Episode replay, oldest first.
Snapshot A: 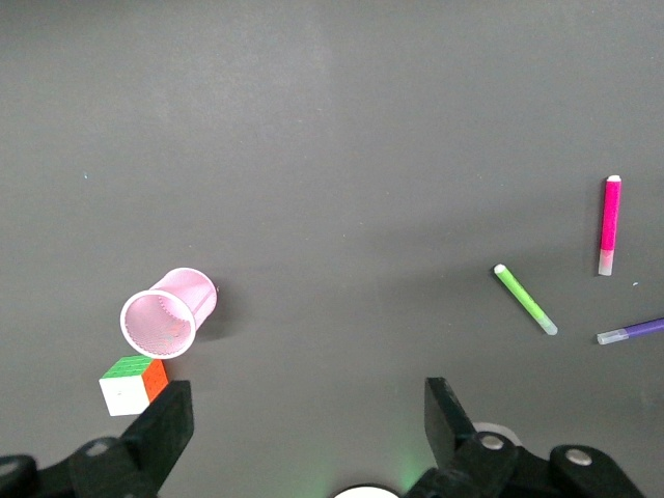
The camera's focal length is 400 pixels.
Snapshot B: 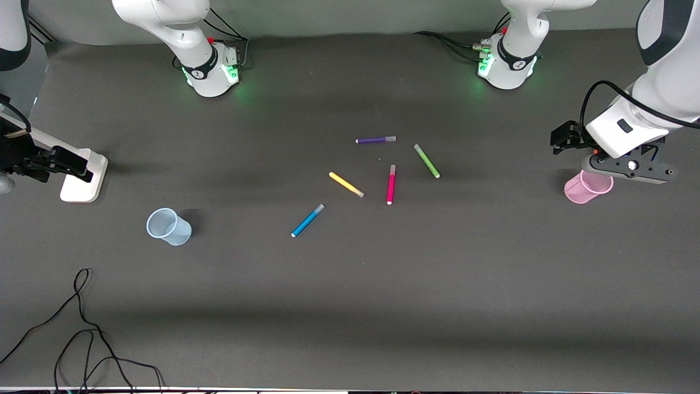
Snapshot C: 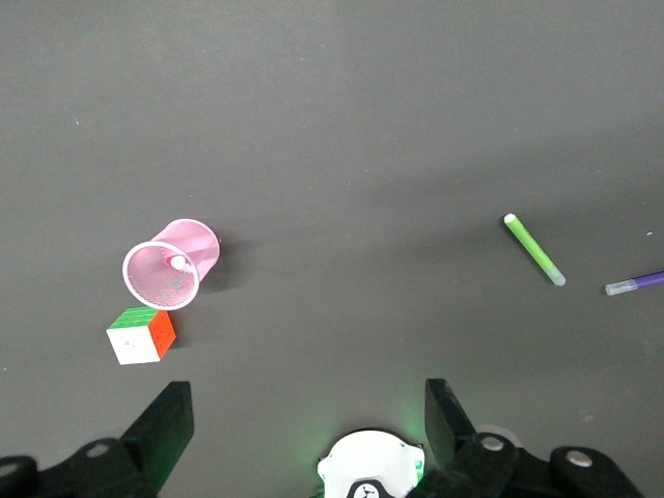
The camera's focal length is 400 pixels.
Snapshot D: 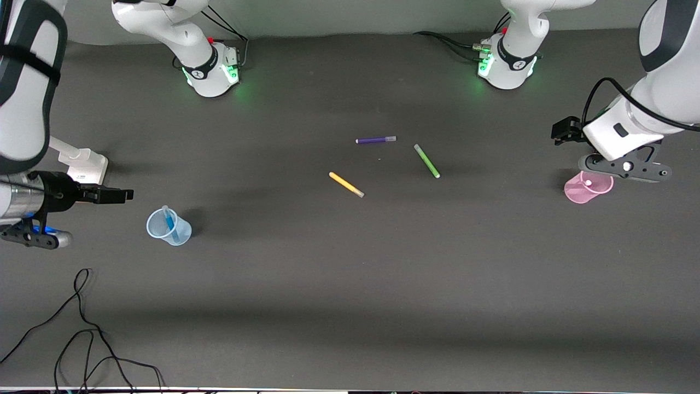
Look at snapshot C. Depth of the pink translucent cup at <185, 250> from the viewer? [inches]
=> 18.9 inches
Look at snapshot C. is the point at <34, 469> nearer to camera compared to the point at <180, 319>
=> yes
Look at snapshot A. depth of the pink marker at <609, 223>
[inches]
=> 20.2 inches
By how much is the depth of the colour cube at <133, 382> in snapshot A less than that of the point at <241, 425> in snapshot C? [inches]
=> 5.6 inches
